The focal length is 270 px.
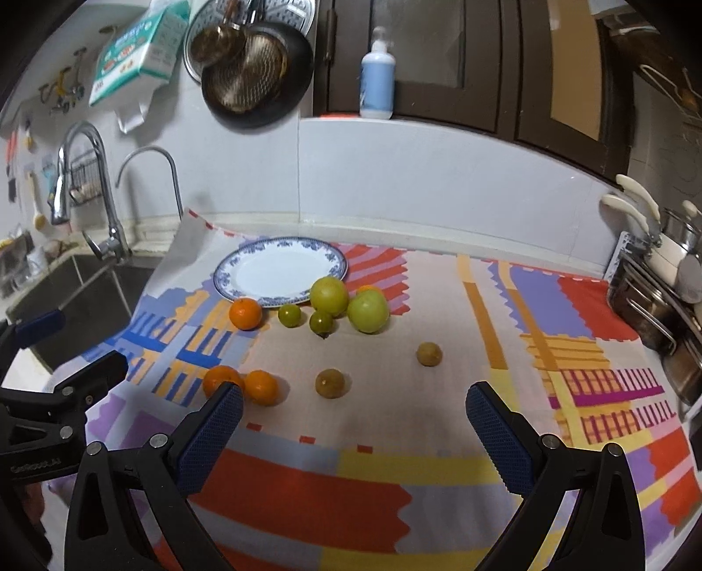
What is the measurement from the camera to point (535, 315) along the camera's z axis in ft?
1.20

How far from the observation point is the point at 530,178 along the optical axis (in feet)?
1.25

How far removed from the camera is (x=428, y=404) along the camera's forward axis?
24.3 centimetres

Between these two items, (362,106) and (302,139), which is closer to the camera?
(362,106)

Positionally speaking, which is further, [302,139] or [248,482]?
[302,139]

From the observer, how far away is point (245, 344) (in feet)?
0.97

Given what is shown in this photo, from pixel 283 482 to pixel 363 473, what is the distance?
64 millimetres

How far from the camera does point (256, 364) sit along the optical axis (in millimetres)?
272

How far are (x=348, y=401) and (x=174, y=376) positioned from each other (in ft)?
0.64

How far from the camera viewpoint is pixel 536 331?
33.5 centimetres

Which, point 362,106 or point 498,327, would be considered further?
point 362,106

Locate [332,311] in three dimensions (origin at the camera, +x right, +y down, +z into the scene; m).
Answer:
(-0.027, 0.011, 0.323)

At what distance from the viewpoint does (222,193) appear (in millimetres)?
488

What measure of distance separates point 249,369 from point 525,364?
0.33 m

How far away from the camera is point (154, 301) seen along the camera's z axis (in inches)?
13.74

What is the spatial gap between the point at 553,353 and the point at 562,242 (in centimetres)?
28.9

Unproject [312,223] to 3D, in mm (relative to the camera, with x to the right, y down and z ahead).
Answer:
(-82, -152, 502)

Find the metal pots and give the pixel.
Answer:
(649, 316)
